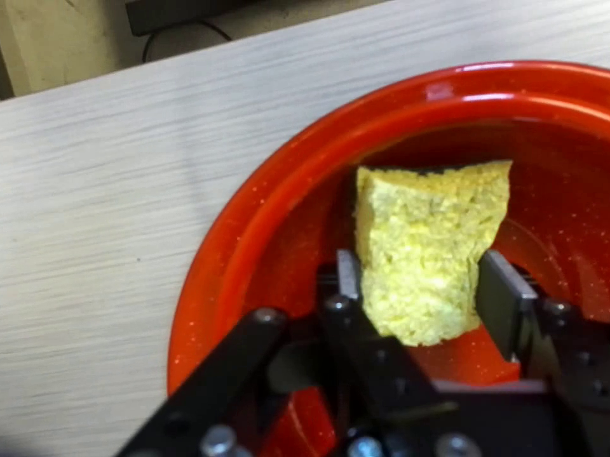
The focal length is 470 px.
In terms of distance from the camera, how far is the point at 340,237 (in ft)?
0.61

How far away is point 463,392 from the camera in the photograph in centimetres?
9.7

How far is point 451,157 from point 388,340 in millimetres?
87

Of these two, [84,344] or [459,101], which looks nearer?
[459,101]

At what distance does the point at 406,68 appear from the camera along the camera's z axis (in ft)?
0.58

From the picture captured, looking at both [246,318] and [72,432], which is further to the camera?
[72,432]

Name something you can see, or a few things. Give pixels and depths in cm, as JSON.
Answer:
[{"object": "yellow sponge", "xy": [433, 222], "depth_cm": 15.0}]

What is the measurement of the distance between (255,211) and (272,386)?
69 mm

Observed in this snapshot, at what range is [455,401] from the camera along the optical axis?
9.3cm

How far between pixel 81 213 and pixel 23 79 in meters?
1.23

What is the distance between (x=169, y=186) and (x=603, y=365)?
0.547 feet

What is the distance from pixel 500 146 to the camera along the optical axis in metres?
0.16

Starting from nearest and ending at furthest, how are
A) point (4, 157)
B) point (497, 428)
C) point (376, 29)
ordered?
point (497, 428) → point (376, 29) → point (4, 157)

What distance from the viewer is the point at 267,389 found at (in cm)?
11.7

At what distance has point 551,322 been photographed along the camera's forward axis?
11.6 cm

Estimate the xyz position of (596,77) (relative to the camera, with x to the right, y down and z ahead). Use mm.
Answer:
(88, -46, 137)

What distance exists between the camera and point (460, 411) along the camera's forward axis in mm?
89

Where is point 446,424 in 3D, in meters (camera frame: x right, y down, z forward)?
(0.024, 0.033, 0.077)
